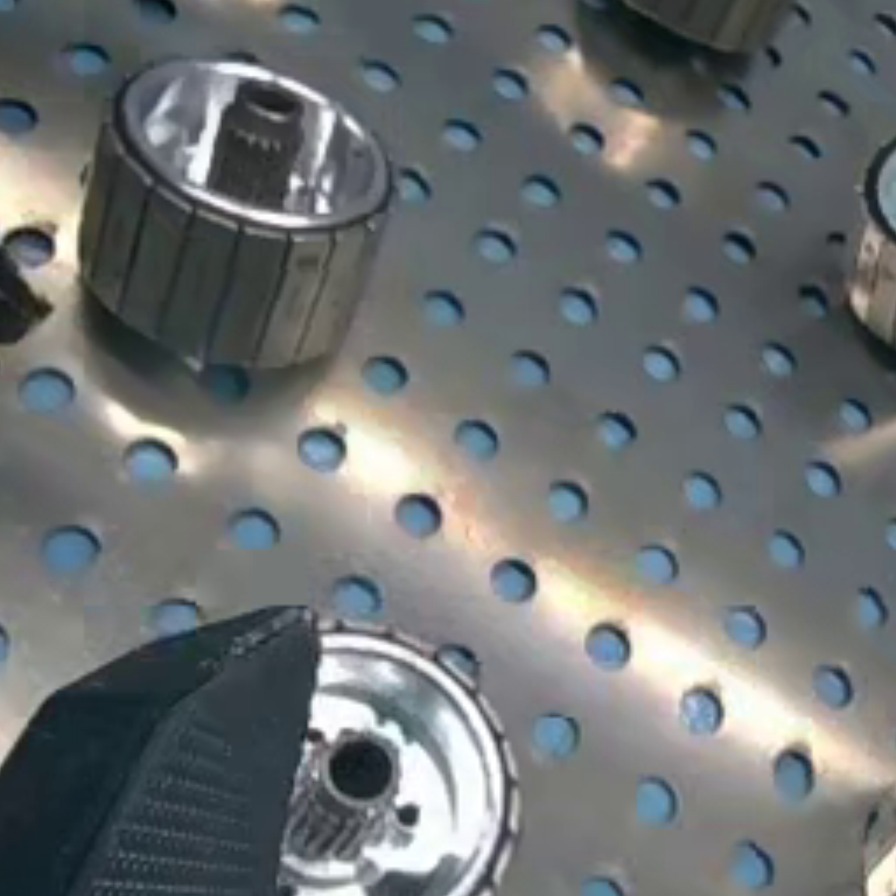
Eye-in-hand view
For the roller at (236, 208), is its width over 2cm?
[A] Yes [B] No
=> A
